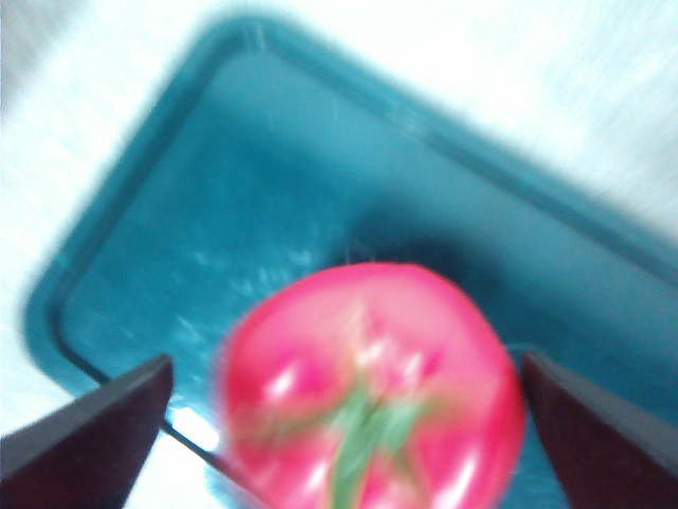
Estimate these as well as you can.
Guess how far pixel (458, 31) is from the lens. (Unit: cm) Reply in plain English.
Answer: I'd estimate 18.1 cm.
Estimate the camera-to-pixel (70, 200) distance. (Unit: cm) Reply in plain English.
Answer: The depth is 19.0 cm.
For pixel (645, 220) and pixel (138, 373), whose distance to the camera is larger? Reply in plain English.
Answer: Pixel (645, 220) is the more distant one.
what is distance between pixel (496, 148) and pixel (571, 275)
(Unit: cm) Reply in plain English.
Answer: The distance is about 5.2 cm.
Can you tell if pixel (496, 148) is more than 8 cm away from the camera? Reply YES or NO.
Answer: YES
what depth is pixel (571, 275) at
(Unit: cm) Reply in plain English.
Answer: Somewhere near 16.7 cm.
